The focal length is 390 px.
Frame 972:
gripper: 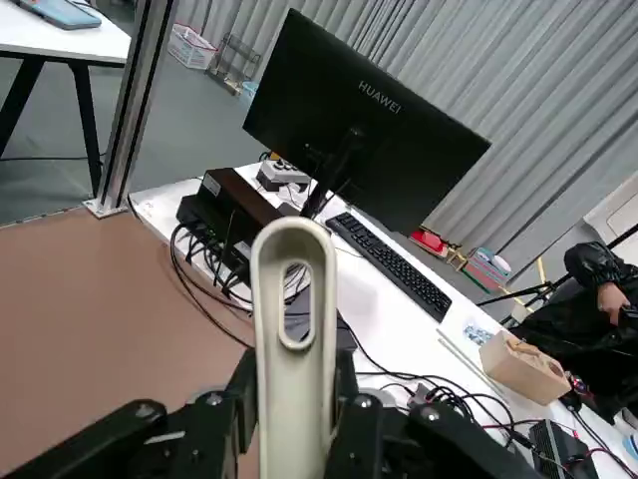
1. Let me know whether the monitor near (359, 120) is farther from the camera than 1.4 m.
nope
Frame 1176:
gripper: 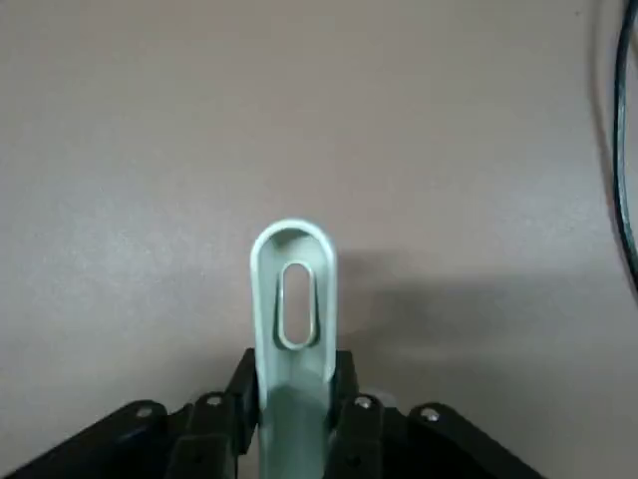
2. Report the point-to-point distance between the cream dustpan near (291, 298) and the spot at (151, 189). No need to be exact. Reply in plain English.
Estimated: 0.11 m.
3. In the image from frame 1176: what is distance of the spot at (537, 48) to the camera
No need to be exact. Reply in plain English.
The depth is 0.24 m.
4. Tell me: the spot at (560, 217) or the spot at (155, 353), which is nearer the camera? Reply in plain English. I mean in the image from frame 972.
The spot at (155, 353), it seems.
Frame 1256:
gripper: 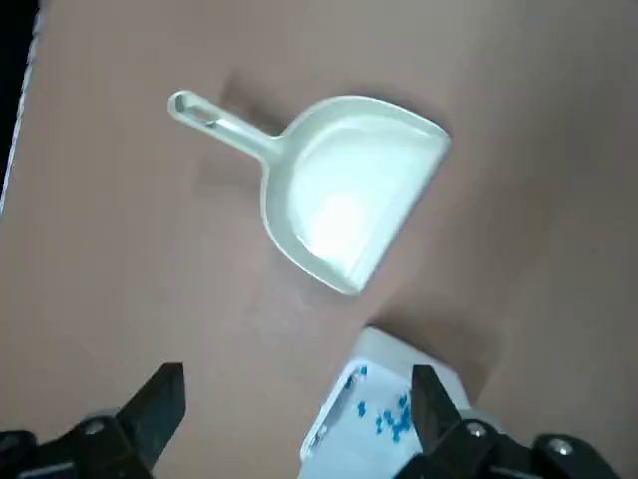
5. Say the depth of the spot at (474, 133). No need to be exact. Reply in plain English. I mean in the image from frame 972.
It's 0.84 m away.
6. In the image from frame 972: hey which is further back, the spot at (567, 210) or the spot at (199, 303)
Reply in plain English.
The spot at (567, 210) is more distant.
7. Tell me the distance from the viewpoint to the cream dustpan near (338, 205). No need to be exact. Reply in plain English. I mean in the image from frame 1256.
The cream dustpan near (338, 205) sits about 0.50 m away.
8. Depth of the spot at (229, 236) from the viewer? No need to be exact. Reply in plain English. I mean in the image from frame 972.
Close to 0.82 m.
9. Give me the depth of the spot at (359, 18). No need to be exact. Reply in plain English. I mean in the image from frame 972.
Around 3.25 m.
